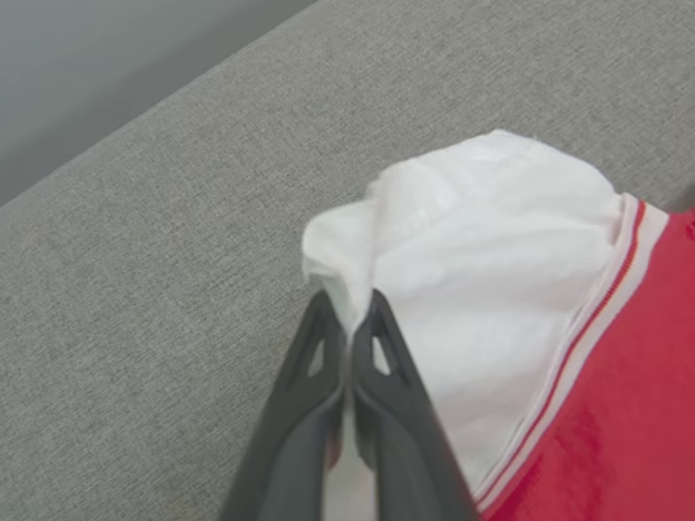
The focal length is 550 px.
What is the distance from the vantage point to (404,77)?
0.812 feet

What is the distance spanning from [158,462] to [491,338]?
0.130 meters

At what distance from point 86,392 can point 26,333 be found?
0.040 m

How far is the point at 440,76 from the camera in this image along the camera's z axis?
0.245 meters

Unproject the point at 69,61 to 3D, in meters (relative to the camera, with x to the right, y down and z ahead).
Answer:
(-0.214, -0.154, 0.411)

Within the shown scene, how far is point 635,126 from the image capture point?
0.227 metres

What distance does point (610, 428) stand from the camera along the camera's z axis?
186mm

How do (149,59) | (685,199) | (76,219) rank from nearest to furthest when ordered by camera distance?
(685,199) < (76,219) < (149,59)

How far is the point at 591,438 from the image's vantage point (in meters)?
0.185

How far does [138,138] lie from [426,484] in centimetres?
23.7

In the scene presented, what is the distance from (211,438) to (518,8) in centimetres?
23.3

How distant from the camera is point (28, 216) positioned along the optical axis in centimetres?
24.5

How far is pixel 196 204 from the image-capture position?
0.232 meters

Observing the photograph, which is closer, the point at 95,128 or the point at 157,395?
the point at 157,395

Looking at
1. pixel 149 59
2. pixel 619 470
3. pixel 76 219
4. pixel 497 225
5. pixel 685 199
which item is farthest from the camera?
pixel 149 59

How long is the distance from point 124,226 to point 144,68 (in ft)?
0.897

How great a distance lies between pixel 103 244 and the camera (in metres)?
0.230

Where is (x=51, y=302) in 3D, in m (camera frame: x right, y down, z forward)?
(-0.123, 0.017, 0.221)

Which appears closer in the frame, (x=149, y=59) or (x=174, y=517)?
(x=174, y=517)

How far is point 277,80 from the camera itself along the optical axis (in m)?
0.259

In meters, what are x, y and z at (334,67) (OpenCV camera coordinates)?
(-0.006, -0.091, 0.256)

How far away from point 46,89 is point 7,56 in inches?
1.60

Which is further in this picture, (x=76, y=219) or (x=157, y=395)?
(x=76, y=219)
